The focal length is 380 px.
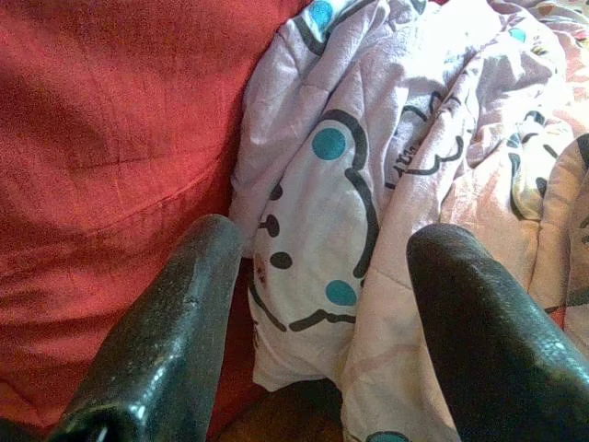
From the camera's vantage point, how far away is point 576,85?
0.451 metres

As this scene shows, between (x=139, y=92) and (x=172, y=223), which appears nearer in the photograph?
(x=139, y=92)

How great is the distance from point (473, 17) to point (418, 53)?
4.24 inches

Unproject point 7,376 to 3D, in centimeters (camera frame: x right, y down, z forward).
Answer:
(-21.4, 11.5, 27.6)

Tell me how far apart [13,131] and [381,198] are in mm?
239

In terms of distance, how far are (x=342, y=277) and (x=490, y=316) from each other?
25.2 cm

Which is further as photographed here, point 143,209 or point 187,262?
point 143,209

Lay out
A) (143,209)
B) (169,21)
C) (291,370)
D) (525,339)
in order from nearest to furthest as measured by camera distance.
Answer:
(525,339) → (169,21) → (143,209) → (291,370)

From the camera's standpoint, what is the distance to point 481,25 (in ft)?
1.166

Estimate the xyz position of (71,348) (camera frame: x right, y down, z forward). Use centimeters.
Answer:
(-17.6, 10.0, 28.9)

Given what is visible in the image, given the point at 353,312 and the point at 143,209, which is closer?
the point at 143,209

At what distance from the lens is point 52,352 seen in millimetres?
279

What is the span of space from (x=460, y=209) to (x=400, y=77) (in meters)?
0.116

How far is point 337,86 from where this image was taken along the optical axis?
30.3 cm

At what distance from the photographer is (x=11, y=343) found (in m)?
0.250

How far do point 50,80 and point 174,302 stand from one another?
0.449 ft

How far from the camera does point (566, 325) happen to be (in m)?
0.217

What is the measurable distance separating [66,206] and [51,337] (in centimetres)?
12.7

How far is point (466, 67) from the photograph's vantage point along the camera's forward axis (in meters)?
0.326

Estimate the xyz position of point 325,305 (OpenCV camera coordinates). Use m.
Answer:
(0.027, 0.075, 0.330)

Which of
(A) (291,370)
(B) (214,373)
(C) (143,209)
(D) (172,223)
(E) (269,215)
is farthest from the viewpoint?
(A) (291,370)

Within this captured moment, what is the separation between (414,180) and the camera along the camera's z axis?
0.961 feet

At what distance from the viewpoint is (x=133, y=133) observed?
8.24 inches
